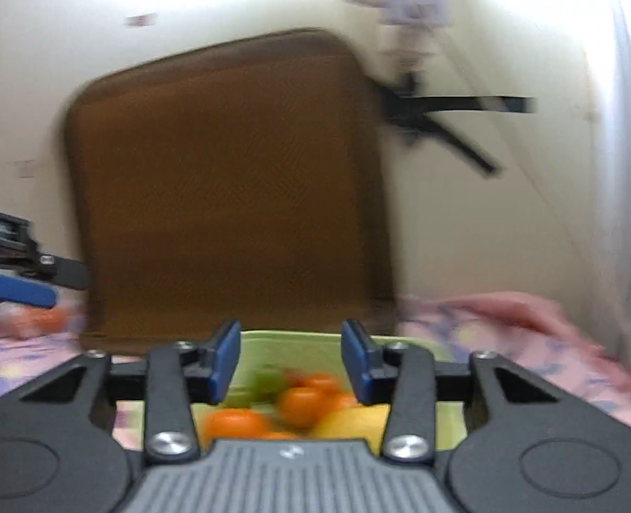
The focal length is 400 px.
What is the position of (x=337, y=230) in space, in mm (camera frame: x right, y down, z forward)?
(23, -26, 412)

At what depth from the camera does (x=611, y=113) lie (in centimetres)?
34.8

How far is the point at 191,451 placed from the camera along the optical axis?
5.6cm

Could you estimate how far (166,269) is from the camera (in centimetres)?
43.4

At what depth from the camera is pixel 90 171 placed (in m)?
0.425

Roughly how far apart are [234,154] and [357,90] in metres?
0.145

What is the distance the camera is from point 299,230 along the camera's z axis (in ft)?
1.358

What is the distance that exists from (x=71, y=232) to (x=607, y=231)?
67.0cm

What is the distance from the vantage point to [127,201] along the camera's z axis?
426 mm

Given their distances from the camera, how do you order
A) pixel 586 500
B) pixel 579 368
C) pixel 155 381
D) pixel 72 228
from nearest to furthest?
1. pixel 586 500
2. pixel 155 381
3. pixel 579 368
4. pixel 72 228

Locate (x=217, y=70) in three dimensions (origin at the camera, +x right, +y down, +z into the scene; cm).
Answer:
(-10.4, -20.0, 39.1)

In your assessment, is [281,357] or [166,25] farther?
[166,25]

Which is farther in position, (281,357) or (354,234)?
(354,234)

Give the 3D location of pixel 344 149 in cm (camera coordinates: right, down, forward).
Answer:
(3.0, -10.8, 39.6)

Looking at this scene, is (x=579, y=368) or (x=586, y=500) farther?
(x=579, y=368)

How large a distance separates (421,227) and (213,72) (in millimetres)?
282

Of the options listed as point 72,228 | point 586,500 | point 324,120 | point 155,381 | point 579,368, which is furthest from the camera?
point 72,228

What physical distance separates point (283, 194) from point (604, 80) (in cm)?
40.7

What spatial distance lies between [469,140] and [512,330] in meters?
0.212

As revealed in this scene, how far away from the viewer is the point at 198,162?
40.9 centimetres

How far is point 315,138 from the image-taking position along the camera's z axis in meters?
0.396

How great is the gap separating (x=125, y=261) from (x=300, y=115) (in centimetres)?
26.6

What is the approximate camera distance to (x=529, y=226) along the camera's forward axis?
41.6 centimetres
